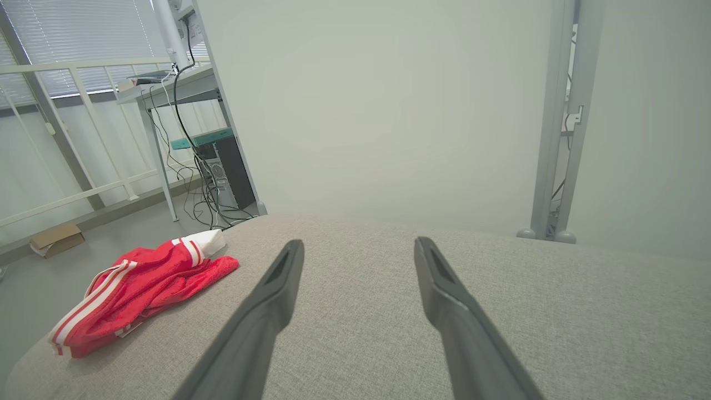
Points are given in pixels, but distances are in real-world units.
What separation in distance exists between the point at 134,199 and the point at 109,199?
156 mm

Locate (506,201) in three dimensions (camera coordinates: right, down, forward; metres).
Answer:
(0.342, -0.046, 0.611)

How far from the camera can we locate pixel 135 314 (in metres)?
0.306

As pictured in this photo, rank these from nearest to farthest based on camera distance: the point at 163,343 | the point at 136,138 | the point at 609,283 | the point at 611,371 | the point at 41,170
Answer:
the point at 611,371 < the point at 609,283 < the point at 163,343 < the point at 41,170 < the point at 136,138

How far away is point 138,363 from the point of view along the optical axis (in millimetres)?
272

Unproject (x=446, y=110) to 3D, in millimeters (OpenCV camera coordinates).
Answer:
(202, -242, 596)

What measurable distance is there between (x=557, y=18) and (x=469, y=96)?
7.06 inches

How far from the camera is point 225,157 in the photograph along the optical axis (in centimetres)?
174.7

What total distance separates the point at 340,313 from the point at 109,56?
254.2cm

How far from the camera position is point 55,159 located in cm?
173.6

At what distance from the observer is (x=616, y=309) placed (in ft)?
0.748

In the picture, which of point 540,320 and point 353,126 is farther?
point 353,126

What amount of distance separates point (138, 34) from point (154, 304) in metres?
2.542

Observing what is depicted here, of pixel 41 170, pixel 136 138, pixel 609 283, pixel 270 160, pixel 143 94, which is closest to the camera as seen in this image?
pixel 609 283

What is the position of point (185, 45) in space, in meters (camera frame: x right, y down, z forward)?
(-0.707, -0.744, 1.137)

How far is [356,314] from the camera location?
0.890ft

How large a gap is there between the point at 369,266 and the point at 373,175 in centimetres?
47.2

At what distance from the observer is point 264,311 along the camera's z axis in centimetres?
7.4

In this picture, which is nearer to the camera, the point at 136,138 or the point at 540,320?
the point at 540,320

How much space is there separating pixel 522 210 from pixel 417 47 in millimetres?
418

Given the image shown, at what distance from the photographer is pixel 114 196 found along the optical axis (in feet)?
6.781

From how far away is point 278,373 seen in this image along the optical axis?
9.02 inches

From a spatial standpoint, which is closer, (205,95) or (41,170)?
(205,95)
